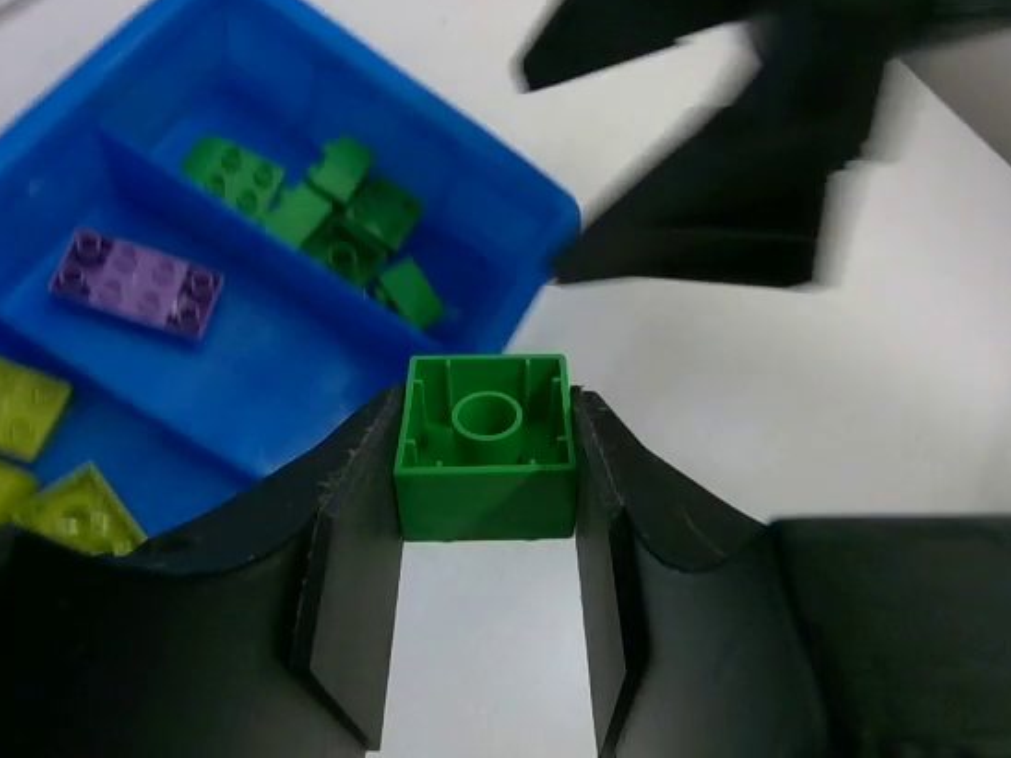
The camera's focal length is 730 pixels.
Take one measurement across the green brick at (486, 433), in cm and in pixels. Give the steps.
Actual span ≈ 3.5 cm
Edges: (486, 356), (486, 539)
Apparent span = 539 - 356 = 183 px
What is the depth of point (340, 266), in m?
0.352
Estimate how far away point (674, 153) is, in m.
0.179
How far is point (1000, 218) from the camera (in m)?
0.577
